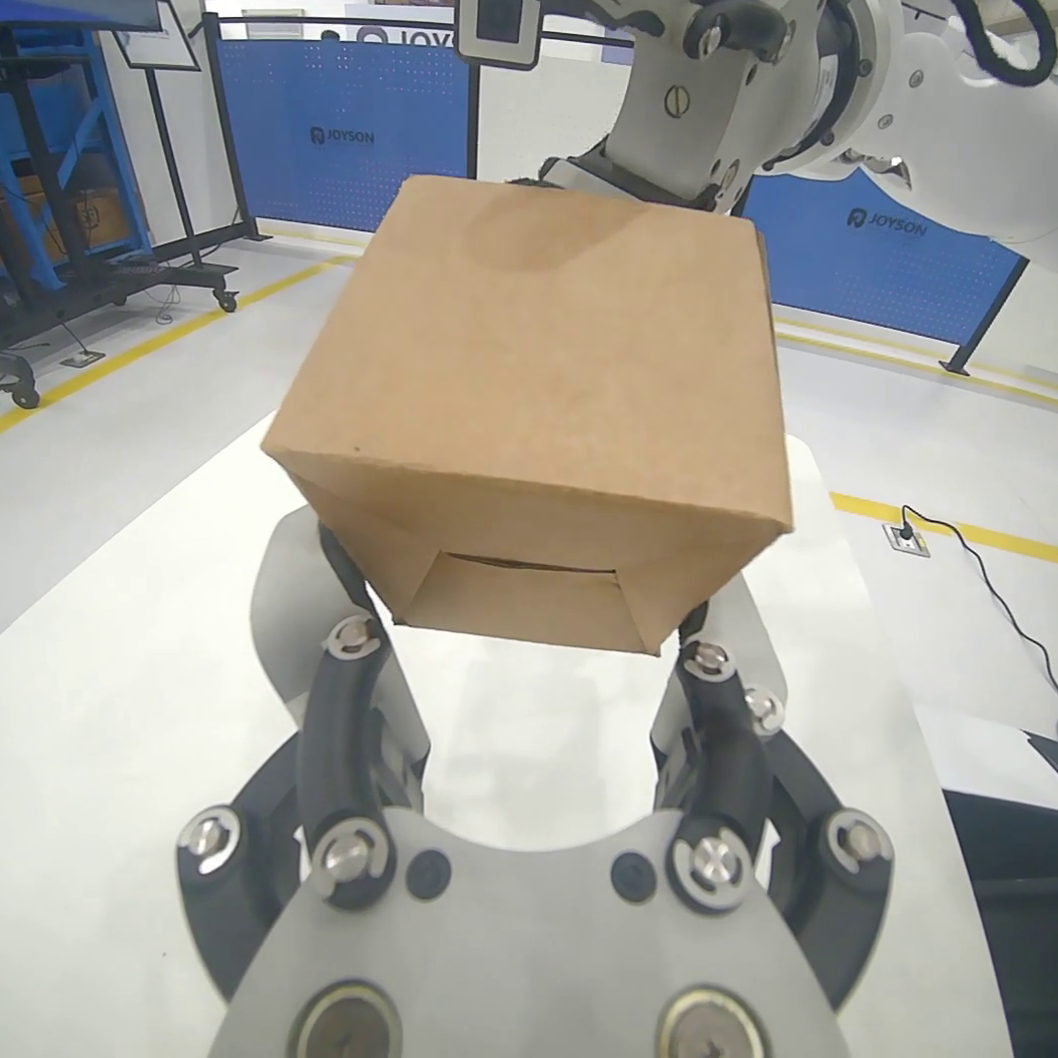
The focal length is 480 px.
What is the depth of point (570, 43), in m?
2.12
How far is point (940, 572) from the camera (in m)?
1.39
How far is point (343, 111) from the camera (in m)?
2.46
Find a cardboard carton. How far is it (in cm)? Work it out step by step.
Position in the image: (530, 417)
Opposite edges: (294, 383), (784, 446)
Size in the image = √((784 − 294)² + (446 − 383)²) = 494 px
Physical size ≈ 8.2 cm
Depth = focal length × physical size ÷ size in the image = 480 × 8.2 ÷ 494 = 8.0 cm
